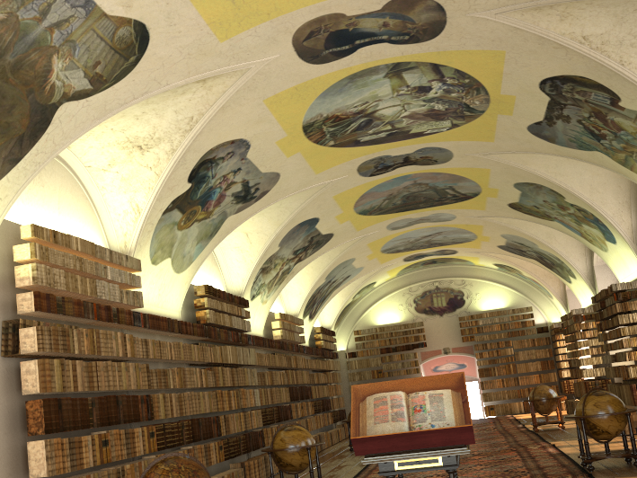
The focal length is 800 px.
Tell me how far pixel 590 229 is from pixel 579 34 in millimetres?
11377

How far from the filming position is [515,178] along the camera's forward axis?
853 inches

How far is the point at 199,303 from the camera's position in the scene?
1870 centimetres

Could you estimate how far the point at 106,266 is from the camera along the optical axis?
43.7ft

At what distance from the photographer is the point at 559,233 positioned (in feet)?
92.4

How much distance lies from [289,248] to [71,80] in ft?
45.6

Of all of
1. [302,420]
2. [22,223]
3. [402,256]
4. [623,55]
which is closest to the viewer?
[22,223]

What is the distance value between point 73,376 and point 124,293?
257 centimetres

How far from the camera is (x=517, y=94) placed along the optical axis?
1559 centimetres

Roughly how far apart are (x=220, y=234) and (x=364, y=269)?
15831mm

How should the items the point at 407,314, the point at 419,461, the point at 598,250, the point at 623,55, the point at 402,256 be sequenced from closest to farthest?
the point at 419,461, the point at 623,55, the point at 598,250, the point at 402,256, the point at 407,314

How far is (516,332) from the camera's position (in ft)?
123

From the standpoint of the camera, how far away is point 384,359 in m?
38.3

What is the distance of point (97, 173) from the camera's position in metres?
14.4

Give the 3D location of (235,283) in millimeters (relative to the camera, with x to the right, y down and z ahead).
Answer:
(-2371, 1276, 22716)

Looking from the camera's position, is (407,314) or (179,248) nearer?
(179,248)

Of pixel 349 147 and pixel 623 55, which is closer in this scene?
pixel 623 55

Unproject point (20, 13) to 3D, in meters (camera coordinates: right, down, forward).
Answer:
(-3.37, -2.54, 8.95)

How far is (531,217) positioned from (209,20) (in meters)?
16.9

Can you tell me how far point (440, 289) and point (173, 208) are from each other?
2535 cm

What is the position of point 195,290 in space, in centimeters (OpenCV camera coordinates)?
(-292, 123, 1876)

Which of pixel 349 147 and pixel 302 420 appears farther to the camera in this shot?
pixel 302 420

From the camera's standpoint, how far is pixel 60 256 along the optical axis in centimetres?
1179
